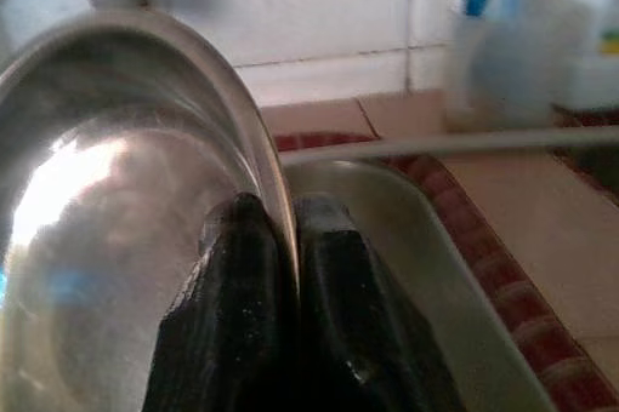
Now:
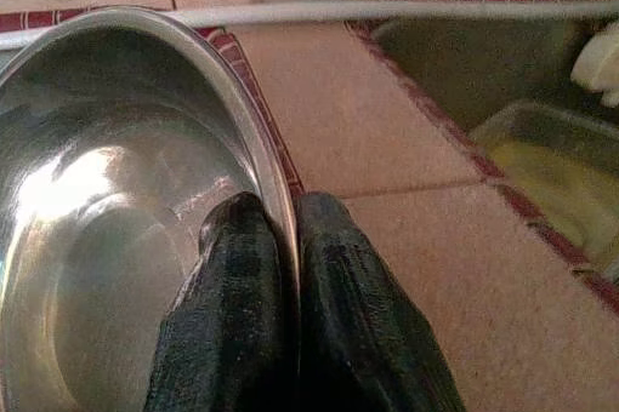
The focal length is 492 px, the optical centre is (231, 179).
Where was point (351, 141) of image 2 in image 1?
[593, 280]
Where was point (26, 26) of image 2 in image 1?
hidden
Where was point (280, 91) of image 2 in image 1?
[501, 223]
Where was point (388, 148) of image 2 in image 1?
out of view
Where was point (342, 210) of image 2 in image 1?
on the gripper
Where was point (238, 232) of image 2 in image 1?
on the gripper
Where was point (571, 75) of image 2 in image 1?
out of view
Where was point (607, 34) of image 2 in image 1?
out of view
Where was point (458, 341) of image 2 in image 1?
out of view
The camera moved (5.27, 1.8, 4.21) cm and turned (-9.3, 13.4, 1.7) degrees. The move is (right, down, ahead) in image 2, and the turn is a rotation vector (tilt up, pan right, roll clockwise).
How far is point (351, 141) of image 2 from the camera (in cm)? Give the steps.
In image 1: (593, 280)
Lens distortion: small
Without the rotation = (593, 280) rotated by (9.3, -13.4, -1.7) degrees = (436, 183)
Parallax in x = 436 - 351 = 85 px
Pixels from centre = 436 - 231 = 205 px
Depth = (focal length * move right - pixels from centre * move ahead) / parallax = (492 * 5.27 - 205 * 4.21) / 85 = (2592.84 - 863.05) / 85 = 1729.79 / 85 = 20.4 cm
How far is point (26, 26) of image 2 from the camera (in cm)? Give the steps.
In image 1: hidden, so can't triangulate
Depth by eye: about 29.6 cm
